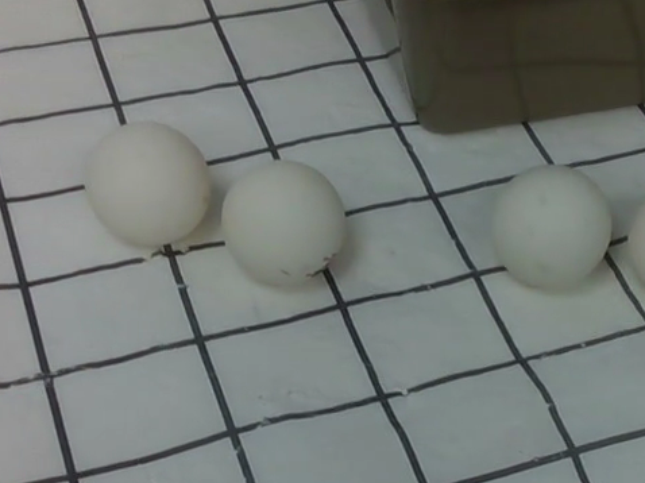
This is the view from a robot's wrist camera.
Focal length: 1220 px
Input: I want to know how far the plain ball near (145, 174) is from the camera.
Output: The camera is 39.7 cm from the plain ball near (145, 174).
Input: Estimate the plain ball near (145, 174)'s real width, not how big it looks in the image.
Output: I'd say 4.0 cm.
